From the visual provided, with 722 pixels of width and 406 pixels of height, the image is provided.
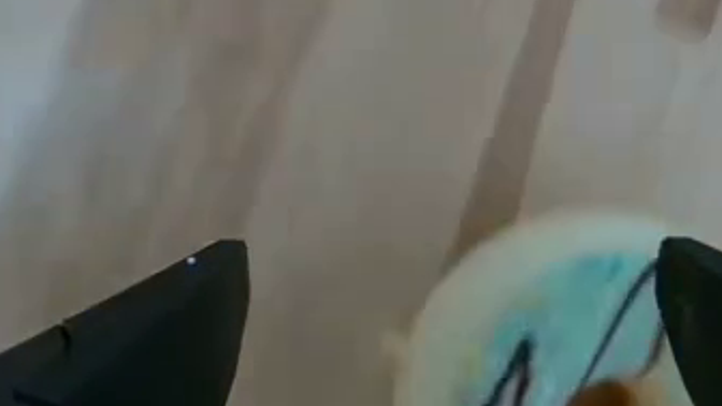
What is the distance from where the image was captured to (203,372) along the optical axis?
0.297 feet

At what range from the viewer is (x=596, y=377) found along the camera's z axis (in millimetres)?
134

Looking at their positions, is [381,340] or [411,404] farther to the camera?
[381,340]

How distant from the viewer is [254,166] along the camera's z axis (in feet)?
0.487

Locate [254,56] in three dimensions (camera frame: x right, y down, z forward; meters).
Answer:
(-0.022, -0.031, 0.147)

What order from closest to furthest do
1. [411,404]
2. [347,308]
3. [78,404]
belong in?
[78,404] → [411,404] → [347,308]

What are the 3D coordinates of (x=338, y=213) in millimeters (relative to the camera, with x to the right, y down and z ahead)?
(-5, 2, 151)

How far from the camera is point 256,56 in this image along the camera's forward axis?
147 mm

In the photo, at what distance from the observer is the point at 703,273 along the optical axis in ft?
0.302

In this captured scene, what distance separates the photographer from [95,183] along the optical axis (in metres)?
0.145

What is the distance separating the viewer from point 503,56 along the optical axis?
0.503ft

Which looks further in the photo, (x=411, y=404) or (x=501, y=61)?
(x=501, y=61)

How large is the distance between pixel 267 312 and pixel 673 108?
104mm

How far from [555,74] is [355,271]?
6.3 centimetres

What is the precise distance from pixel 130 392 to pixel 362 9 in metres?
0.101

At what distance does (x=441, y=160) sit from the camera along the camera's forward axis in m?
0.153

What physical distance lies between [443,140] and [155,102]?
0.202ft
